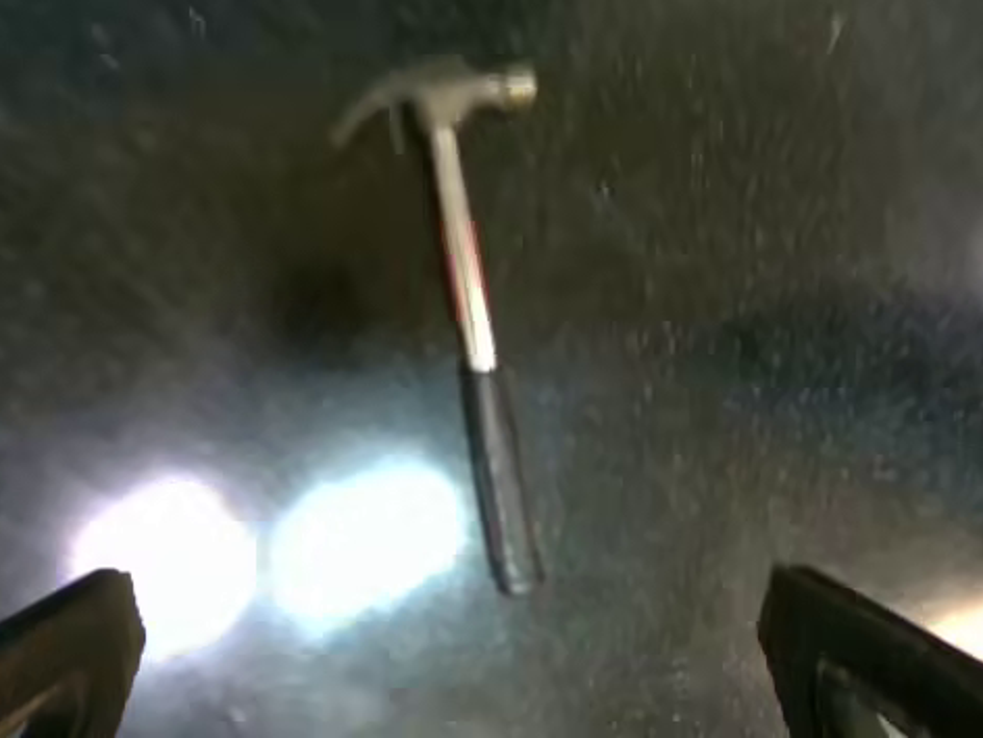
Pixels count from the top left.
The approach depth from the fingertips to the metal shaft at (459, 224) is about 6 inches.
